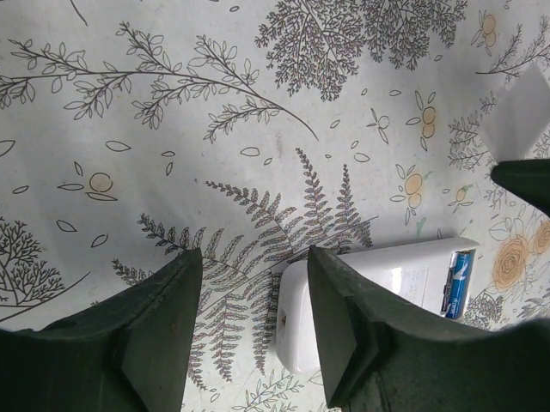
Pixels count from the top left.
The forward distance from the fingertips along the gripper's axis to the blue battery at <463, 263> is 0.03 meters.
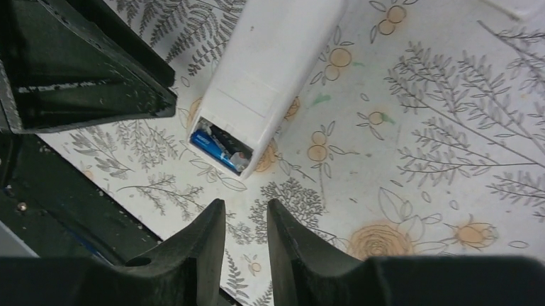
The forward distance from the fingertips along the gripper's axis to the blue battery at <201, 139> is 0.07 meters.
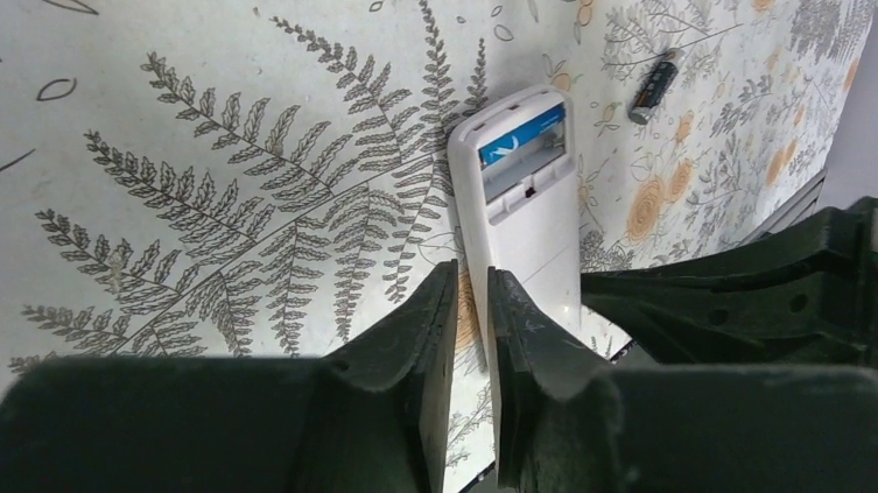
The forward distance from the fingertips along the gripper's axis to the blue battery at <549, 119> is 0.06 meters.
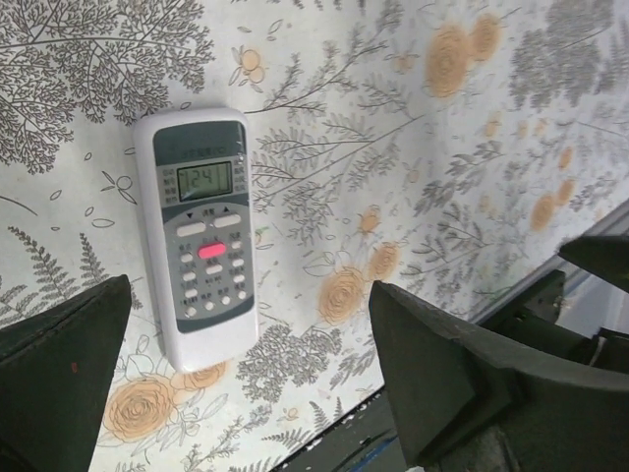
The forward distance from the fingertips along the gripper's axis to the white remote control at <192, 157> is 0.07 meters.
